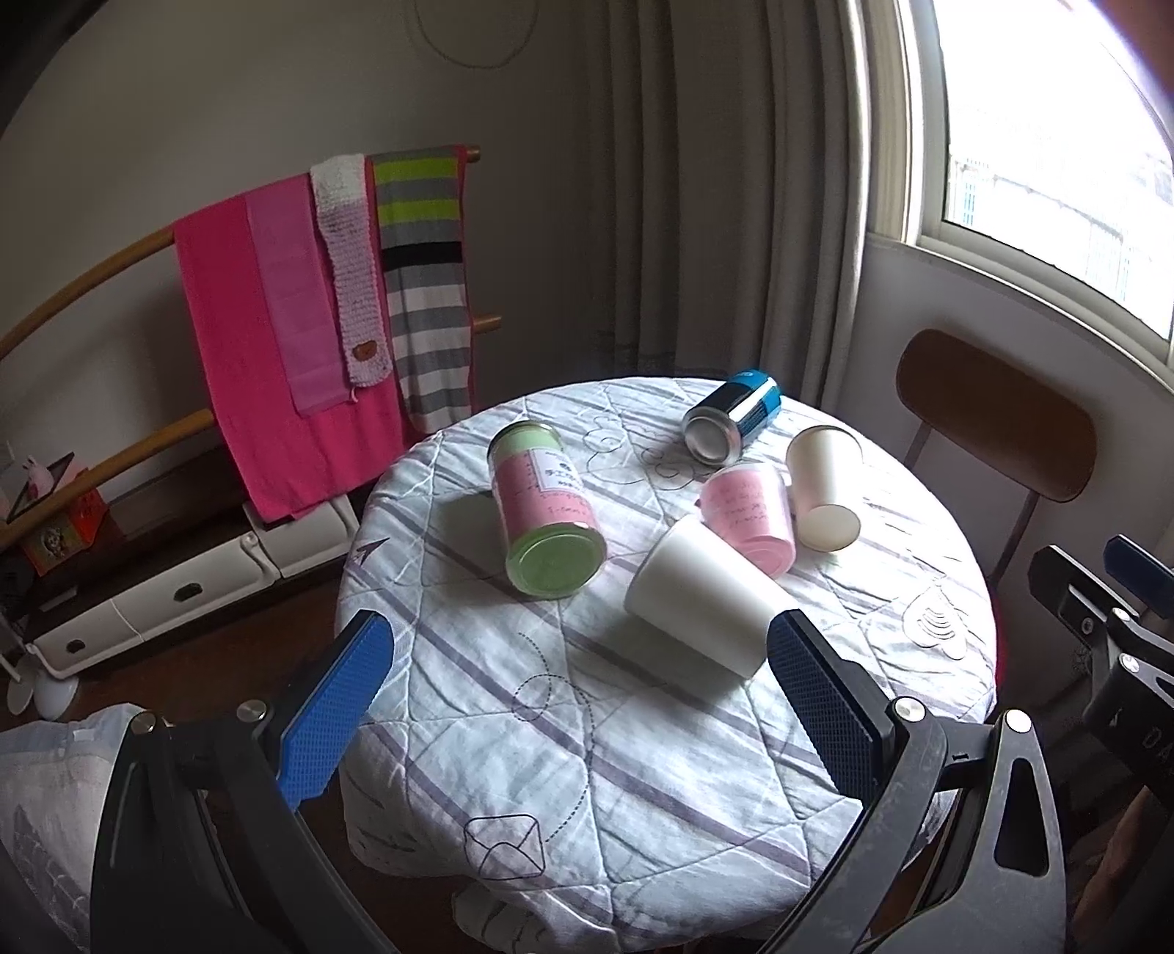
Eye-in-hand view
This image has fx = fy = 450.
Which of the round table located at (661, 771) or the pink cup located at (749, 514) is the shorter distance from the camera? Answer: the round table
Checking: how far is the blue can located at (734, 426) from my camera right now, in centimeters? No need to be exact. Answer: 38 centimeters
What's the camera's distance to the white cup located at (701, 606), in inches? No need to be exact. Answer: 9 inches
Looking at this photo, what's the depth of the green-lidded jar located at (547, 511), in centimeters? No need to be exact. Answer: 28 centimeters
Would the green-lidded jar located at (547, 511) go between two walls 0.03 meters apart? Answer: nope
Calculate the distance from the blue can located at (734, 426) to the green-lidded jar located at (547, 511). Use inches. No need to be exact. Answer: 8 inches
